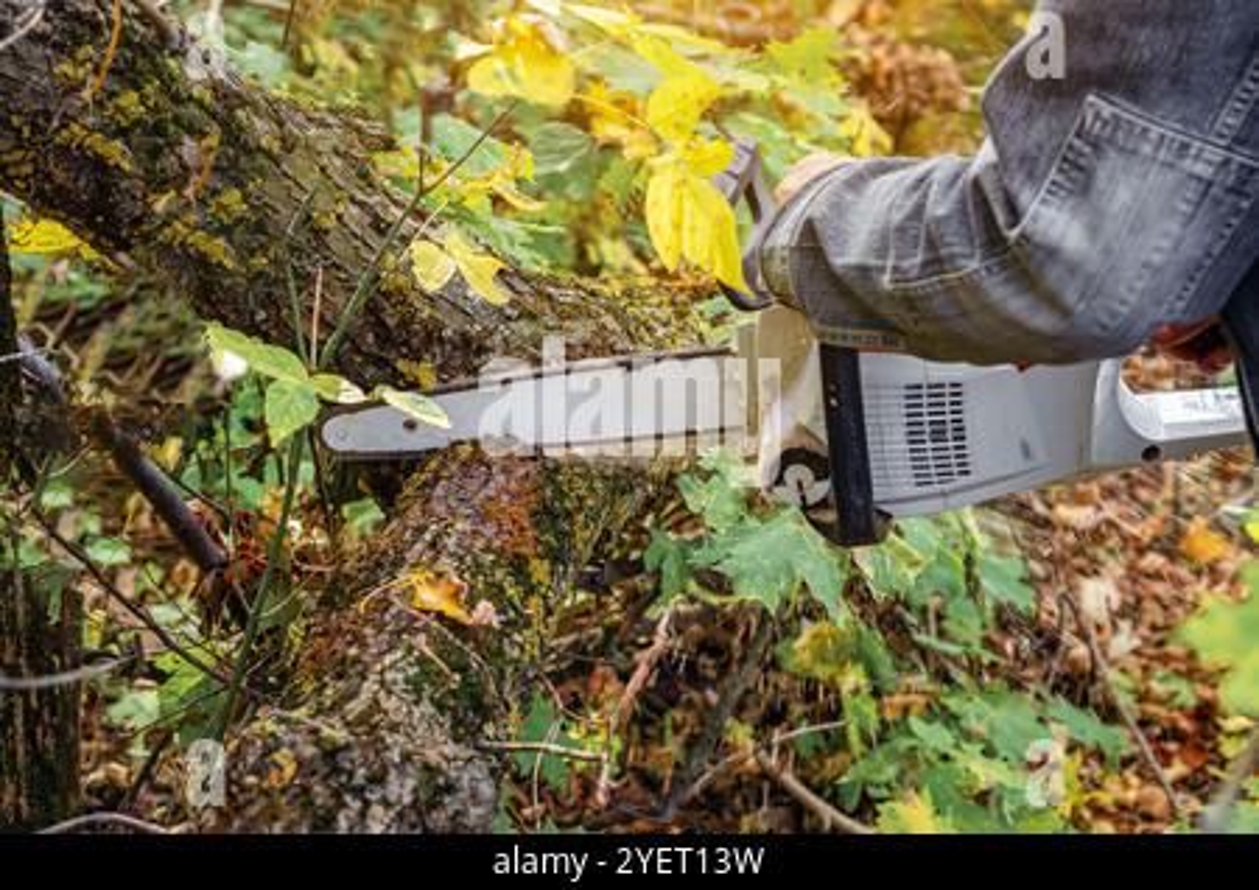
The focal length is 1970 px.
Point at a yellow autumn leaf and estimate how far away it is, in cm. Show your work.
Position in the image: (692, 216)
Endpoints: (667, 158), (731, 286)
Span in the image = sqrt((731 - 667)^2 + (286 - 158)^2) = 143 px
Physical span ≈ 10.8 cm
Distance from the camera = focal length * physical span / span in the image = 1970 * 10.8 / 143 = 148.8 cm
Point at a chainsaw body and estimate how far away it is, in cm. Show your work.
Position in the image: (823, 407)
Endpoints: (337, 415), (1243, 432)
Span in the image = sqrt((1243 - 337)^2 + (432 - 415)^2) = 906 px
Physical span ≈ 80.0 cm
Distance from the camera = focal length * physical span / span in the image = 1970 * 80.0 / 906 = 174.0 cm
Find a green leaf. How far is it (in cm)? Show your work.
Position in the image: (776, 563)
Endpoints: (706, 544), (843, 580)
Span in the image = sqrt((843 - 706)^2 + (580 - 544)^2) = 142 px
Physical span ≈ 13.1 cm
Distance from the camera = focal length * physical span / span in the image = 1970 * 13.1 / 142 = 181.7 cm
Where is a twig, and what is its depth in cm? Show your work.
Position in the image: (264, 589)
Endpoints: (219, 740), (303, 438)
Span in the image = sqrt((303 - 219)^2 + (740 - 438)^2) = 313 px
Physical span ≈ 25.8 cm
Distance from the camera = focal length * physical span / span in the image = 1970 * 25.8 / 313 = 162.4 cm
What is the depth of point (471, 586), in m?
1.592
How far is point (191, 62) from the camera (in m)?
1.683
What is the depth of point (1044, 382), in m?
1.734
